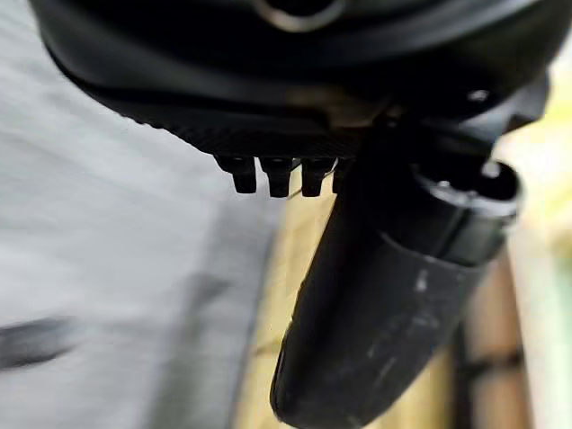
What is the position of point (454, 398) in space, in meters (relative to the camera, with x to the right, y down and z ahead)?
(0.204, 0.223, 0.312)

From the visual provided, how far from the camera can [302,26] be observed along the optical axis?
0.04 metres

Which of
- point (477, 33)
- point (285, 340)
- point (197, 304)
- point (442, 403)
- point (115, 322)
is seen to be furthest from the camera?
point (197, 304)

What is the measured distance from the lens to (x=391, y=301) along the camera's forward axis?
61 millimetres

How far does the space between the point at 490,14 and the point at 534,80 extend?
20mm

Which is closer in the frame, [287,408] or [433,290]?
[433,290]

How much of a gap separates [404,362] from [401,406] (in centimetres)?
39.9

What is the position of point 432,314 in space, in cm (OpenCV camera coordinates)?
(3.4, 2.3, 6.1)

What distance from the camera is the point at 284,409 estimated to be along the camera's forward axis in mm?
93

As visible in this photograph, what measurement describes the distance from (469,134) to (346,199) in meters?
0.03

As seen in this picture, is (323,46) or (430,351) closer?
(323,46)

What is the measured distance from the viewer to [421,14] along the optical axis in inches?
1.56

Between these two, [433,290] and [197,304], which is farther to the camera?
[197,304]

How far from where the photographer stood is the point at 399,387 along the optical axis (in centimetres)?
7.4

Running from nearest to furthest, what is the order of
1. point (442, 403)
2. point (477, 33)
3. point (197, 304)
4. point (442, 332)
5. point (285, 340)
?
point (477, 33) < point (442, 332) < point (285, 340) < point (442, 403) < point (197, 304)

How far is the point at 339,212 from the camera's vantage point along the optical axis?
6.6 cm

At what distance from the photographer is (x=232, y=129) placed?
0.07 meters

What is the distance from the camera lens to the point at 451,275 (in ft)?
0.18

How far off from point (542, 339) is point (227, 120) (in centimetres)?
37.9

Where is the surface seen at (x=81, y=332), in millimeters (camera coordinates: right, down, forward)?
(-380, 220, 517)

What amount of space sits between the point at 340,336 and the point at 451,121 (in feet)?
0.18

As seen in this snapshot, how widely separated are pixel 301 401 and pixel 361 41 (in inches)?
3.77

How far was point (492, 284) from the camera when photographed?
32.5 centimetres
